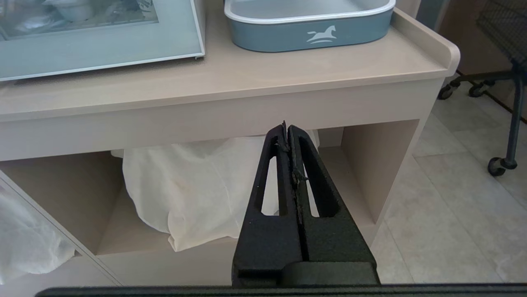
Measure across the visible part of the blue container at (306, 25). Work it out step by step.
Actual size ≈ 30.9 cm
Edges: (229, 25), (389, 25)
Size in the image = 389 − 229 = 160 px
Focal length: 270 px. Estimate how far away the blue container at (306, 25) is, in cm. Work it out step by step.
Depth = focal length × actual size / size in the image = 270 × 30.9 / 160 = 52.1 cm
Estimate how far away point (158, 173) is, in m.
0.672
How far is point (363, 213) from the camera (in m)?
0.793
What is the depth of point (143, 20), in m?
0.435
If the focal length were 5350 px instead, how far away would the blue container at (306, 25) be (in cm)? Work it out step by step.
Depth = focal length × actual size / size in the image = 5350 × 30.9 / 160 = 1033.2 cm
